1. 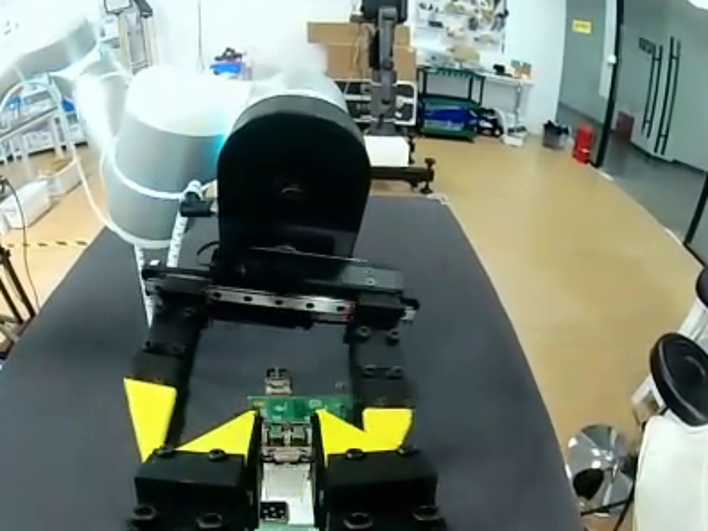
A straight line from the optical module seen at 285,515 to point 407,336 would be 1.0 ft long.
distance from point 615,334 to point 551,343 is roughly 1.4 ft
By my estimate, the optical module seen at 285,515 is 0.5 ft from the camera.
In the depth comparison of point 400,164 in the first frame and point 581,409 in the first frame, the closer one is point 581,409 in the first frame.
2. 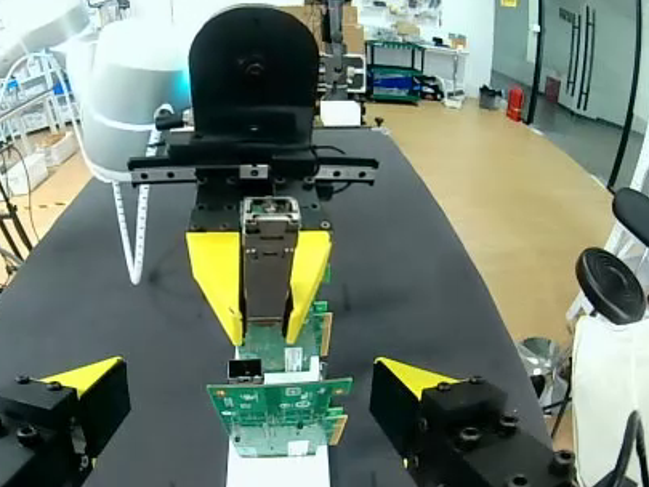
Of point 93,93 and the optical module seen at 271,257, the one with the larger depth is point 93,93.
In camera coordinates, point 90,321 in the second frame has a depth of 1.1 ft.
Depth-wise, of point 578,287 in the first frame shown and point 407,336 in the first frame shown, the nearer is point 407,336 in the first frame shown.
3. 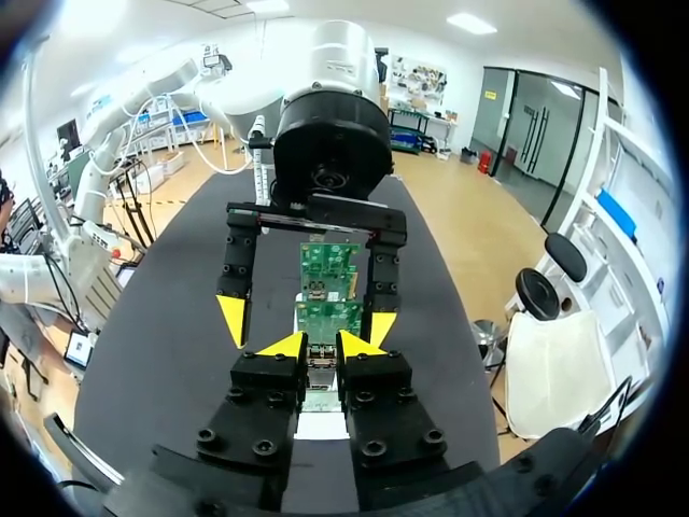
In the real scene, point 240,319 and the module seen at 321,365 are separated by 0.2 ft, point to point.
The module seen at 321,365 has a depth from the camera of 0.4 ft.
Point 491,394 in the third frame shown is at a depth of 0.7 ft.
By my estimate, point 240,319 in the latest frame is 0.5 ft from the camera.
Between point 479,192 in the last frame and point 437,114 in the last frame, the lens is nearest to point 479,192 in the last frame.
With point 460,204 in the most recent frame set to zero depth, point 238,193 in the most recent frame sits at -5.5 ft.
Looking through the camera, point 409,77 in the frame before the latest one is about 11.3 ft away.
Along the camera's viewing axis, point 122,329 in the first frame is 1.4 ft out.
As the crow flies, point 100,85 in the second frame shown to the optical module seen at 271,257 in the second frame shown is 0.9 ft.
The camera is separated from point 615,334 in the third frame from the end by 5.0 ft.
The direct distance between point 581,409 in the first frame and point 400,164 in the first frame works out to 6.0 ft.
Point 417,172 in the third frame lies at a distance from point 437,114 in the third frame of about 5.4 ft.
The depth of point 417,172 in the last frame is 9.3 ft.
